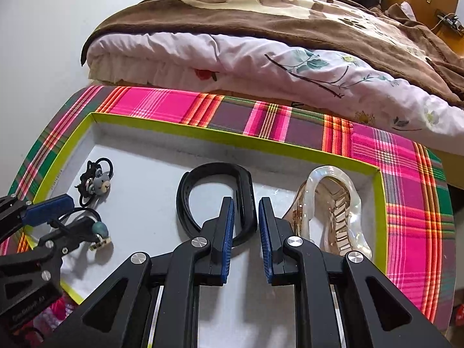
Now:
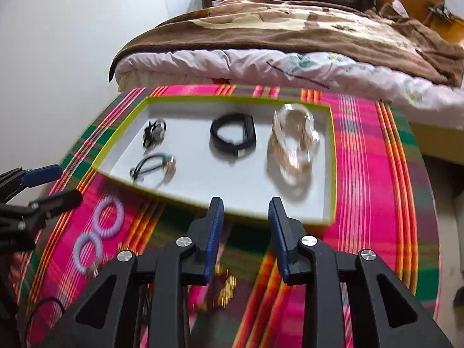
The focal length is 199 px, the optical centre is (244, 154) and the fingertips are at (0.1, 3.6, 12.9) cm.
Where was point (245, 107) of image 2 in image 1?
[237, 151]
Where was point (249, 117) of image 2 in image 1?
[246, 173]
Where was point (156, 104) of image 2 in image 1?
[104, 124]
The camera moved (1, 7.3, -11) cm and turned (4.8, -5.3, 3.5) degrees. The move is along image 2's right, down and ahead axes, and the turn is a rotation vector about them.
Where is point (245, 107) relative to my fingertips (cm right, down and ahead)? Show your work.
Match in image 1: (237, 151)
Lens distortion: small
Corrected for the turn = (237, 151) rotated by (-4.8, 5.3, -3.5) degrees = (256, 168)
Parallax in y = 168 - 107 = 61 px
Pixels from centre = 168 - 154 = 14 px
Depth = (focal length · move down - pixels from centre · move ahead) / parallax = (199 · 7.3 - 14 · (-11)) / 61 = (1452.7 - (-154)) / 61 = 1606.7 / 61 = 26.3 cm
Right of the camera = (x - centre x) · depth / focal length = (245 - 244) · 26.3 / 199 = 0.1 cm
Down from the camera = (y - centre y) · depth / focal length = (107 - 154) · 26.3 / 199 = -6.2 cm
Offset = (right, down, depth) - fingertips = (0.1, -6.2, 26.3) - (0.1, 3.6, 12.9) = (0.0, -9.8, 13.4) cm
Is that point where the fingertips would close? no
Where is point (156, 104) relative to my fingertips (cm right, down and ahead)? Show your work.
Match in image 1: (104, 124)
Lens distortion: large, but it mostly cancels out here
Corrected for the turn = (104, 124) rotated by (-4.8, 5.3, -3.5) degrees = (130, 150)
Parallax in y = 150 - 104 = 46 px
Pixels from centre = 150 - 154 = -4 px
Depth = (focal length · move down - pixels from centre · move ahead) / parallax = (199 · 7.3 - (-4) · (-11)) / 46 = (1452.7 - 44) / 46 = 1408.7 / 46 = 30.6 cm
Right of the camera ≈ -15.0 cm
Down from the camera ≈ -8.4 cm
Offset = (right, down, depth) - fingertips = (-15.0, -8.4, 30.6) - (0.1, 3.6, 12.9) = (-15.1, -12.0, 17.7) cm
Is that point where the fingertips would close? no
